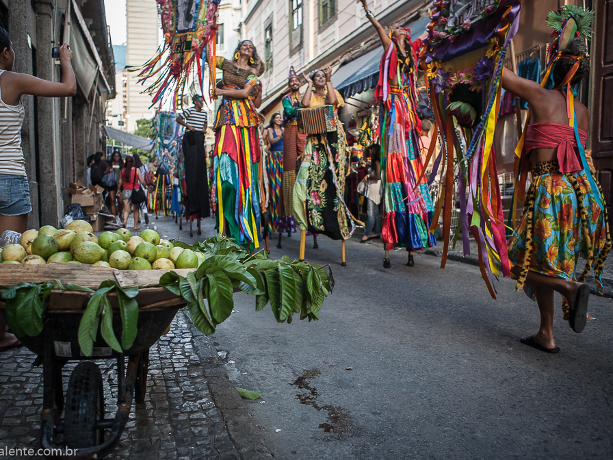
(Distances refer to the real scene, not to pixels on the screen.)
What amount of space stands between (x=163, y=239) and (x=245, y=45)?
4.17 metres

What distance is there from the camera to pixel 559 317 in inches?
161

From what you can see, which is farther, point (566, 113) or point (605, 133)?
point (605, 133)

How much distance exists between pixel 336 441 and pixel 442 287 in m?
3.37

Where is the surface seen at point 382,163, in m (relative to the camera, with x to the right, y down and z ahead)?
(0.98, -0.87, 6.34)

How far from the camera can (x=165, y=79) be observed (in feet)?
18.6

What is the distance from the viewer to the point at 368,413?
7.87 ft

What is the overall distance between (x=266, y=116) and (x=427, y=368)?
62.4 ft

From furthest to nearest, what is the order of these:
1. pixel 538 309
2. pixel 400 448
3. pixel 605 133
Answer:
pixel 605 133, pixel 538 309, pixel 400 448

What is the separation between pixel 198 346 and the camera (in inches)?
128

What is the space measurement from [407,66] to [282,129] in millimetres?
2658

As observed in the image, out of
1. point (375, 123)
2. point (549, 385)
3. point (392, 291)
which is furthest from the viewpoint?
point (375, 123)

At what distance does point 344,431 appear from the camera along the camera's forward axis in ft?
7.31

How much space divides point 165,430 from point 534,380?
2.03m

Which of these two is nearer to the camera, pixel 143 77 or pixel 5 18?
pixel 143 77

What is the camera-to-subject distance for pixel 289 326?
3900 mm

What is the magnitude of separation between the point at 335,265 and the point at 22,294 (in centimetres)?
521

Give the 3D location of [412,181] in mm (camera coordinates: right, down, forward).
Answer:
(1384, -628, 6340)

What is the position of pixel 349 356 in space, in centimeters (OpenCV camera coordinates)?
(28, 83, 318)

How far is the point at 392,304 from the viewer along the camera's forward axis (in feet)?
14.9

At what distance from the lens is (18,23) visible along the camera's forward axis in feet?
21.2

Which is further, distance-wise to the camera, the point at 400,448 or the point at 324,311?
the point at 324,311

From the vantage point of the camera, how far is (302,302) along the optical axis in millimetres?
2024
